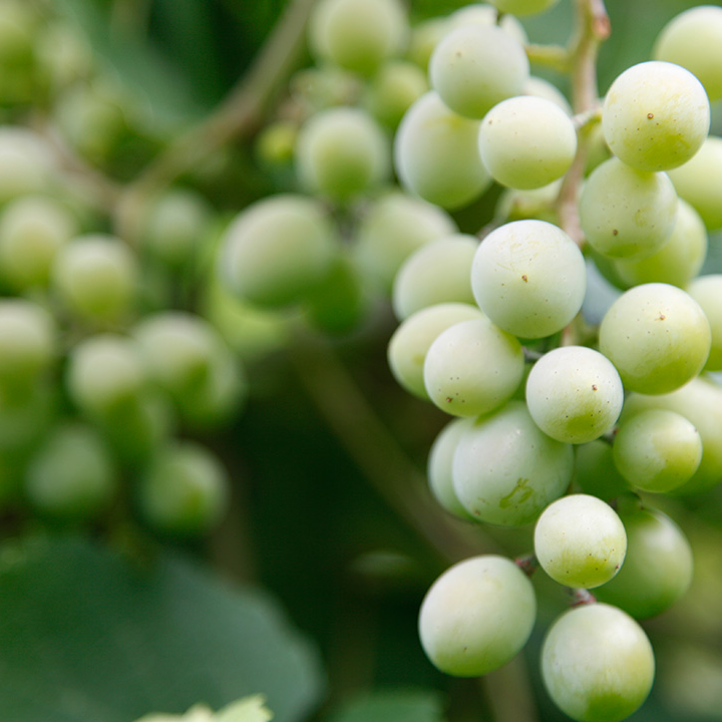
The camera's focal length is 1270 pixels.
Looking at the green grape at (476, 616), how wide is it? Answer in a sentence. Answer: I'd say 1.5 centimeters.
